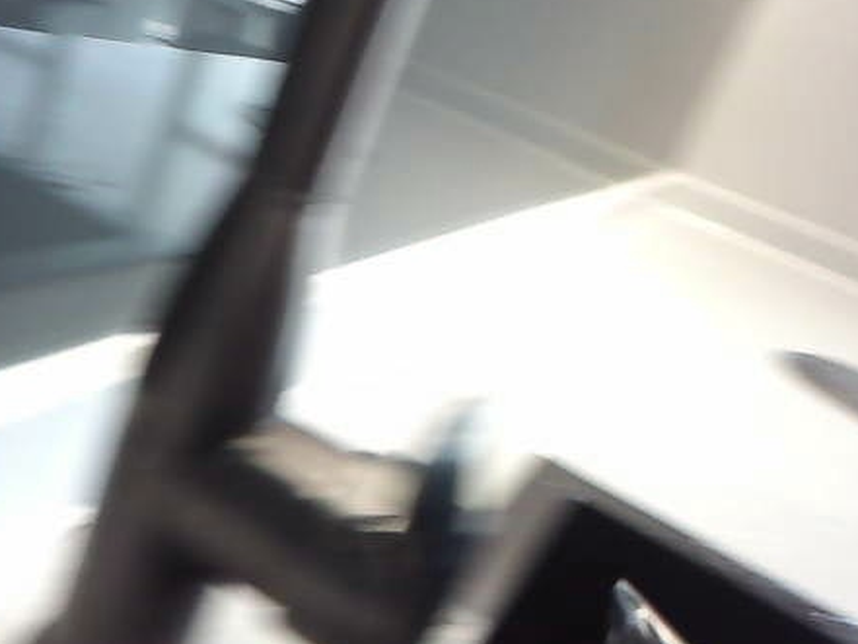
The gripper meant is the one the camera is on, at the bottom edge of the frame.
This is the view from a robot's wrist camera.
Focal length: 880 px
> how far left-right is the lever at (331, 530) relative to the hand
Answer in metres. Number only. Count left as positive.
-0.002
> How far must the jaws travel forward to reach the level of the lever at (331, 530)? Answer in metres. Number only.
0.066
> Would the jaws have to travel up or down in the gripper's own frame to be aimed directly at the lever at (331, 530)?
down
